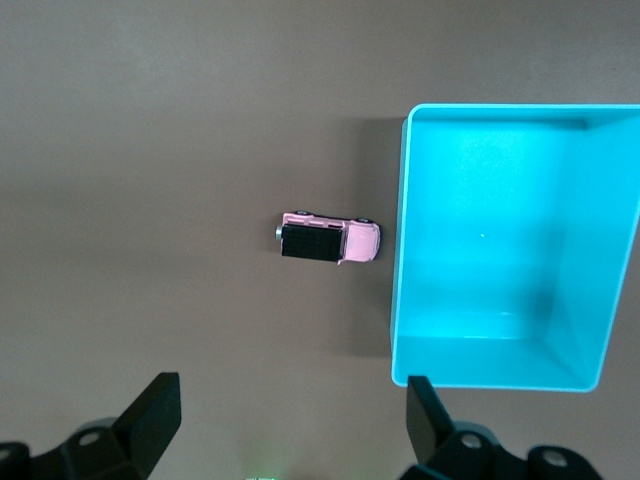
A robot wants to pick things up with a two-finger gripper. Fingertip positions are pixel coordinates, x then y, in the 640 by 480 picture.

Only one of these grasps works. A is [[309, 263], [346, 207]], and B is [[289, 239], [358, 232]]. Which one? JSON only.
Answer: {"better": "A", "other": "too_narrow"}

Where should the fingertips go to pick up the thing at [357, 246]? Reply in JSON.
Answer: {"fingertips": [[328, 262], [333, 210]]}

